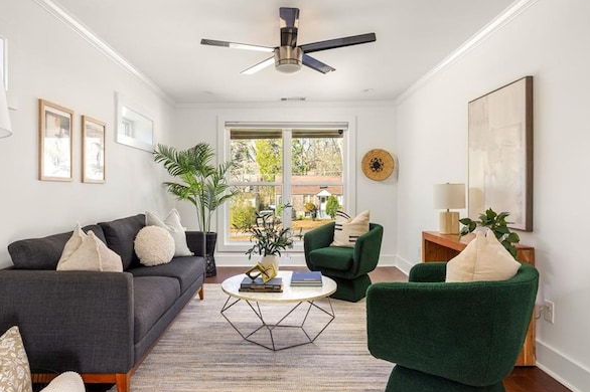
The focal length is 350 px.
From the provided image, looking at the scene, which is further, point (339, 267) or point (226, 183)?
point (226, 183)

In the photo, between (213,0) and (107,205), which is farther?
(107,205)

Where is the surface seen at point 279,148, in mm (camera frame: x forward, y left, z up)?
(5610, 250, 756)

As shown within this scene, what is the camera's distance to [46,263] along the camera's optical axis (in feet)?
6.81

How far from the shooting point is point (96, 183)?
318 cm

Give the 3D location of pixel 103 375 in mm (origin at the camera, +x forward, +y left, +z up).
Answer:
(1876, 1030, -964)

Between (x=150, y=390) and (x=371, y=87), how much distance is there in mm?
4139

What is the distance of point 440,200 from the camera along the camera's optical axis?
3224mm

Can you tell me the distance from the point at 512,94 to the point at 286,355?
98.7 inches

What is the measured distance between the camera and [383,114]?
5.45m

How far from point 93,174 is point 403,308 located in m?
2.83

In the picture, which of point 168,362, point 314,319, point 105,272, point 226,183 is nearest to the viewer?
point 105,272

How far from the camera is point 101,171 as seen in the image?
129 inches

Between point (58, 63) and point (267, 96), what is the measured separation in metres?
2.80

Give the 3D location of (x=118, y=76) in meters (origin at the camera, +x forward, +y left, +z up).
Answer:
(3.62, 1.82, 1.23)

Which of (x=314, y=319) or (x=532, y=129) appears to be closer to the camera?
(x=532, y=129)

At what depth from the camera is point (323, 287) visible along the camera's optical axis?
2.63 metres

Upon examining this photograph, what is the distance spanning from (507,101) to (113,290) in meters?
2.96

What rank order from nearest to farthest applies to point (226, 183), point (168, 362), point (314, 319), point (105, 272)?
point (105, 272) → point (168, 362) → point (314, 319) → point (226, 183)

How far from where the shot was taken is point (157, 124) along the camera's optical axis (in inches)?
186

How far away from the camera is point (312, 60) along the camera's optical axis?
2.99 metres

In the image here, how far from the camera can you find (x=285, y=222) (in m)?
5.59

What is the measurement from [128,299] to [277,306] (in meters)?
1.94
